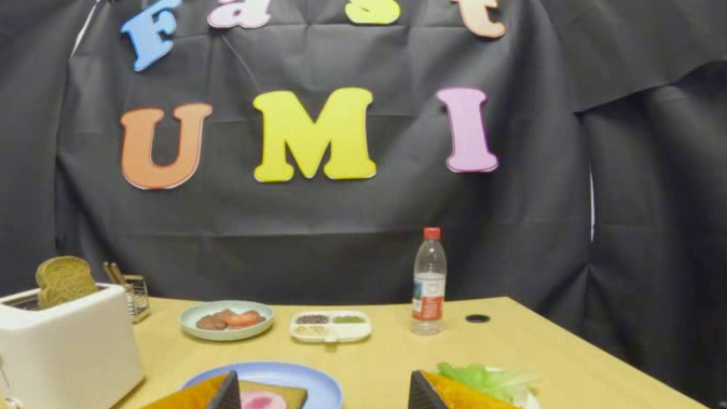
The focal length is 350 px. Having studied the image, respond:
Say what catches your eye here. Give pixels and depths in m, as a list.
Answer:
- blue plate [325, 394]: 0.368 m

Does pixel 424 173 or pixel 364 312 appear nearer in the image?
pixel 364 312

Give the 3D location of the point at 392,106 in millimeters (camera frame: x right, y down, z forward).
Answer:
(90, -342, 1015)

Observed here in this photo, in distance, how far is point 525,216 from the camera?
1.002m

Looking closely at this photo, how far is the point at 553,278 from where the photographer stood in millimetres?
977

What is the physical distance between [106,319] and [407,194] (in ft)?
2.716

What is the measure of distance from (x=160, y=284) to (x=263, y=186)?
1.566 feet

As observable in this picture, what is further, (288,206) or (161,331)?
(288,206)

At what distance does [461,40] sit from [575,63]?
0.422m

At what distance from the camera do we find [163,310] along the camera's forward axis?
716mm

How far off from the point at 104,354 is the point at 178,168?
30.88 inches

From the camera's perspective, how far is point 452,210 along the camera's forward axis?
100.2 centimetres

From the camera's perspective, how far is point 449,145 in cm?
100.5

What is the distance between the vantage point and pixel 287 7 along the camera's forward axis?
3.282 ft

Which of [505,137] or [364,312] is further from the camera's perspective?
[505,137]

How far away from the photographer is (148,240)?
90.4 cm

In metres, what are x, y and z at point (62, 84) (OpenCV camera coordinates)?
(-1.094, -0.543, 0.830)

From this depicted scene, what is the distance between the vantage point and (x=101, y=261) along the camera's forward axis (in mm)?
877
